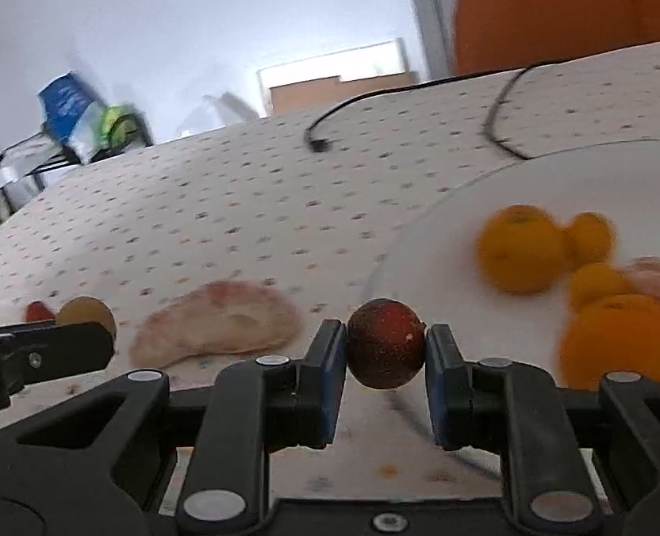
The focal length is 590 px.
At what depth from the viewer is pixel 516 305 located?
242mm

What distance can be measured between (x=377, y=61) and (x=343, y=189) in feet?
4.589

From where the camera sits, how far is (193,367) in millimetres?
282

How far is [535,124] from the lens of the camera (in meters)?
0.398

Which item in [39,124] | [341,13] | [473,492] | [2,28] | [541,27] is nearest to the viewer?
[473,492]

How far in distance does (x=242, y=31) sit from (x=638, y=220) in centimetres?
169.3

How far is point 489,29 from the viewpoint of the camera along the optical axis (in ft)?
2.035

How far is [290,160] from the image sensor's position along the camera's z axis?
472 mm

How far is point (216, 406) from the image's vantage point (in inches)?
3.34

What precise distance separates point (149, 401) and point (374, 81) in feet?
5.521

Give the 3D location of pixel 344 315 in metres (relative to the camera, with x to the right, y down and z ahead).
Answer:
(0.007, 0.022, 0.281)

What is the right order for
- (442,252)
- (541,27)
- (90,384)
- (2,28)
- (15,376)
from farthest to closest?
(2,28)
(541,27)
(90,384)
(442,252)
(15,376)

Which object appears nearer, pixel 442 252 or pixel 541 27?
pixel 442 252

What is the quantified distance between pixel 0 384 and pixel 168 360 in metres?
0.151

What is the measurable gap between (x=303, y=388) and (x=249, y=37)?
180.8 centimetres

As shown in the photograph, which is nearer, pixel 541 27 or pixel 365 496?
pixel 365 496

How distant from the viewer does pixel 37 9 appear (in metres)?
1.812

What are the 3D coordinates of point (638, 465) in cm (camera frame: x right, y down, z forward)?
(3.9, 2.7, 6.7)

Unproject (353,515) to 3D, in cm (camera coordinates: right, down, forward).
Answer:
(0.2, 2.7, 6.0)

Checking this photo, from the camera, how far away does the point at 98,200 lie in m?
0.534

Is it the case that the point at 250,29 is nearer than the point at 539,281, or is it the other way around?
the point at 539,281

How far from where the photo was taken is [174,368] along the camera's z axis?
0.286 meters

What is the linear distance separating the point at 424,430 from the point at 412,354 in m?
0.092
